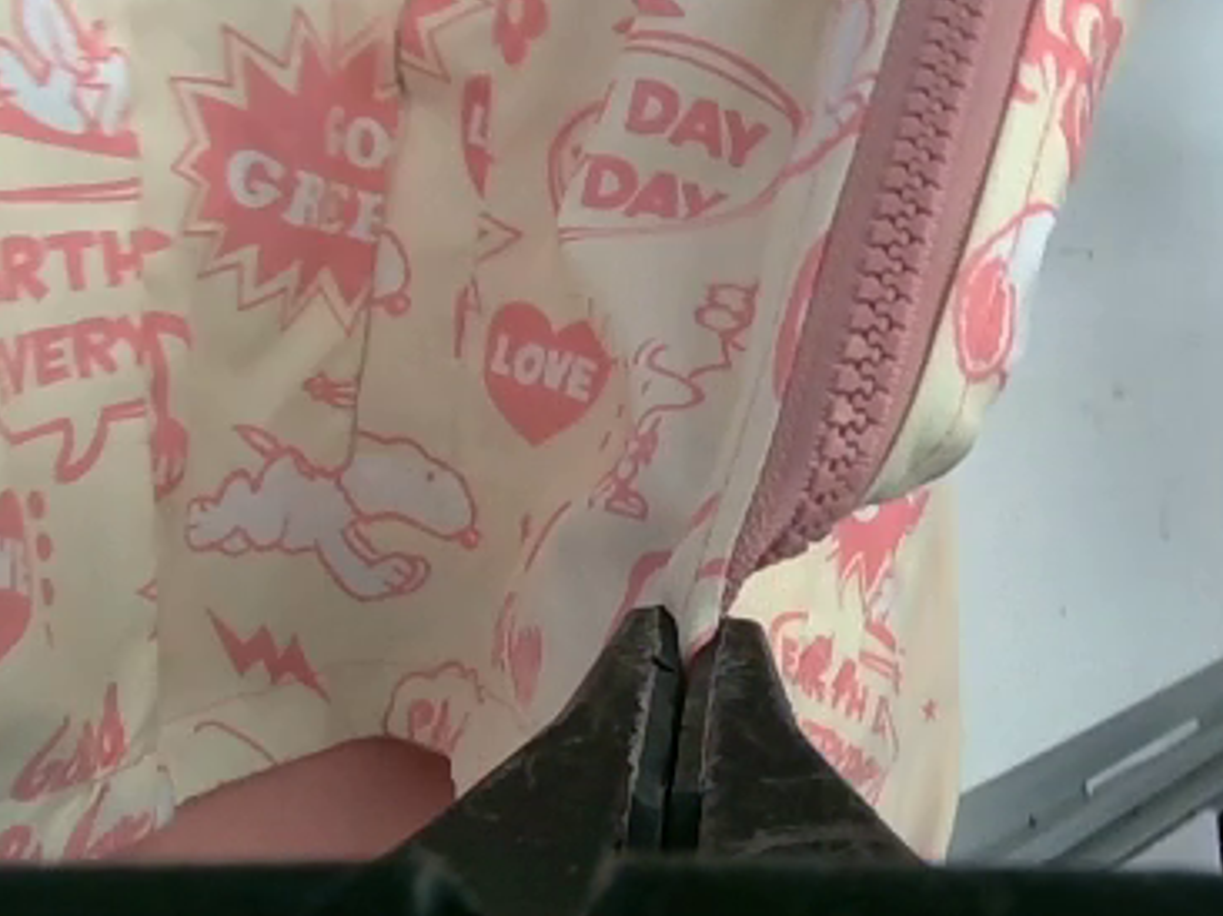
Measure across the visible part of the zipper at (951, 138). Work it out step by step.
Real span ~ 1.5 cm
Opposite edges: (870, 114), (995, 152)
Span in pixels = sqrt((995 - 870)**2 + (152 - 114)**2) = 131 px
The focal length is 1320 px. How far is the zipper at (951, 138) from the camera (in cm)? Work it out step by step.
Distance from the camera = focal length * real span / span in pixels = 1320 * 1.5 / 131 = 15.1 cm
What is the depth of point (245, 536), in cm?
23.8
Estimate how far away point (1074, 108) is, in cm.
16.2
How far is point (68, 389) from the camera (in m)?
0.193
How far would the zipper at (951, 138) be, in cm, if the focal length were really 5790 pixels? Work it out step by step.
Distance from the camera = focal length * real span / span in pixels = 5790 * 1.5 / 131 = 66.3 cm
